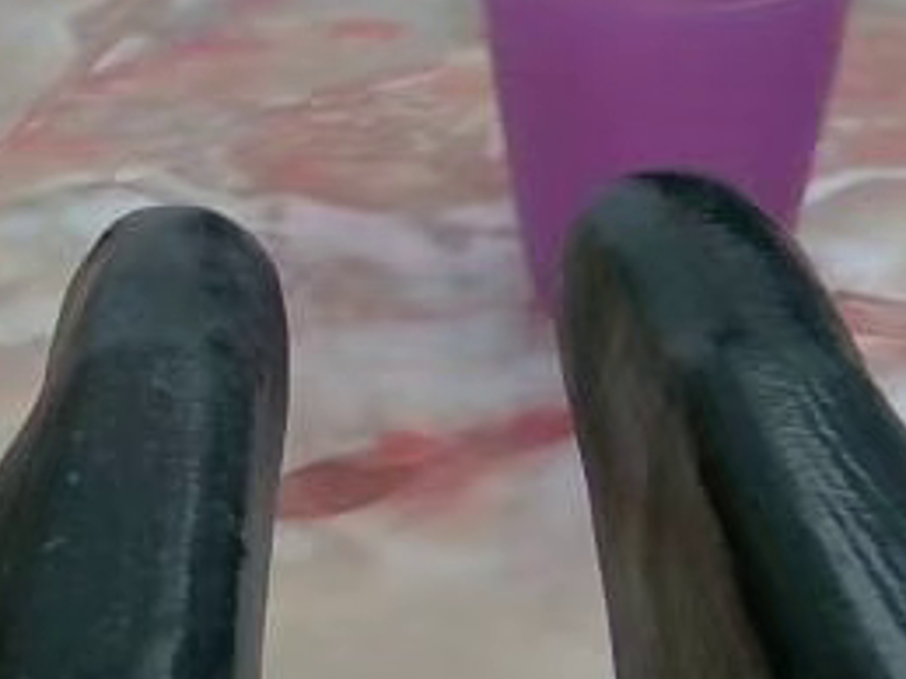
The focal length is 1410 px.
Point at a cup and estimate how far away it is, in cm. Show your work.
Location: (662, 68)
Opposite edges: (497, 110), (842, 54)
Size in the image = sqrt((842 - 497)^2 + (110 - 54)^2) = 350 px
True size ≈ 6.3 cm
Distance from the camera = focal length * true size / size in the image = 1410 * 6.3 / 350 = 25.4 cm
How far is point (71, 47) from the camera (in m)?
0.46
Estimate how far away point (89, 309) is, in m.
0.09
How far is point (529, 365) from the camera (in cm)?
28.4
